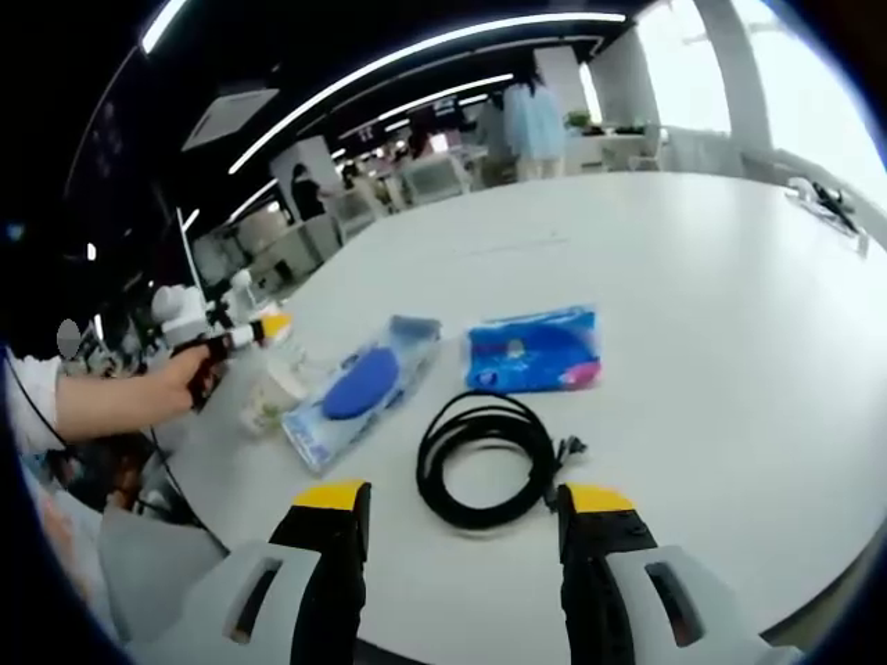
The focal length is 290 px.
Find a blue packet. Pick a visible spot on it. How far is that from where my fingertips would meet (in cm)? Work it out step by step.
Where the fingertips would meet: at (481, 464), depth ≈ 12.8 cm
Blue packet: at (532, 348), depth ≈ 28.3 cm
Forward = object depth - fingertip depth = 28.3 - 12.8 = 15.5 cm
Right of the fingertips ≈ 6.3 cm
Down from the fingertips ≈ -5.2 cm
Distance = √(forward² + right² + down²) = √(15.5² + 6.3² + (-5.2)²) = 17.5 cm
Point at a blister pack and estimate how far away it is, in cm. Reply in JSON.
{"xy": [358, 388], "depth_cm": 31.7}
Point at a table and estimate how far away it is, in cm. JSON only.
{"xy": [695, 279], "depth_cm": 29.2}
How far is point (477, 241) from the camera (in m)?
0.572
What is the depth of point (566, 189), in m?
0.734
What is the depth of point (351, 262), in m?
0.762
